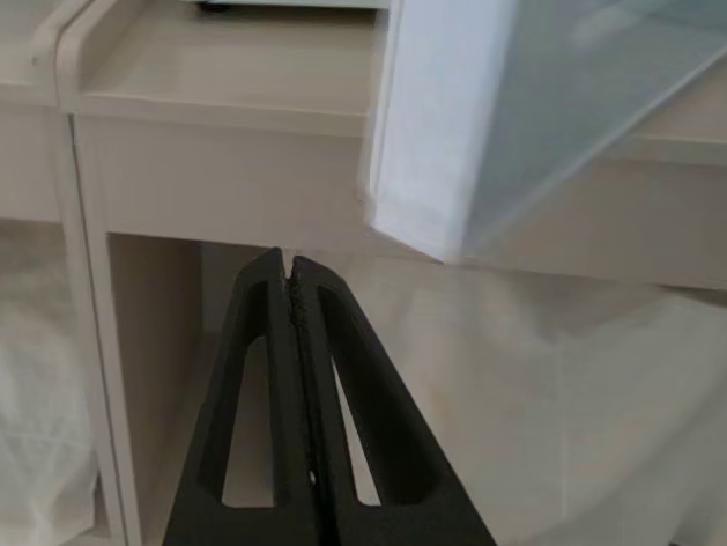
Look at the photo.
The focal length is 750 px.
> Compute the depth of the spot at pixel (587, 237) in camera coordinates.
Around 51.5 centimeters.
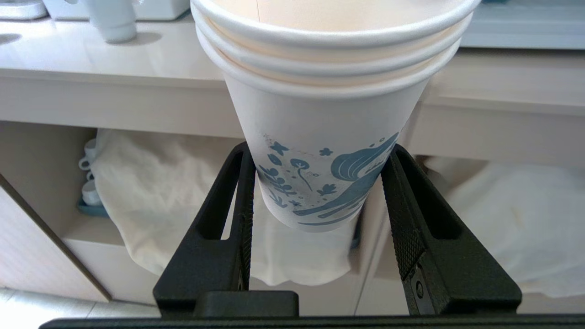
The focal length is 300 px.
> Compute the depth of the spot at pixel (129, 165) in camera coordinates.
Around 77.1 centimeters.
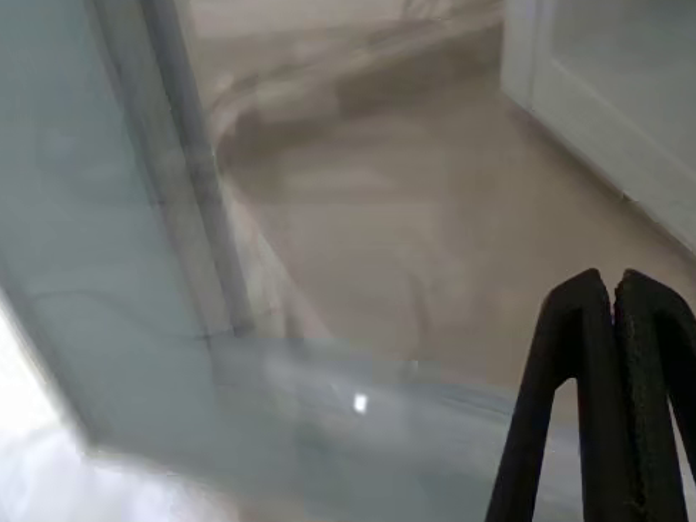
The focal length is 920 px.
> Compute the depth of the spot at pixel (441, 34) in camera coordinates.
Around 50.9 centimeters.
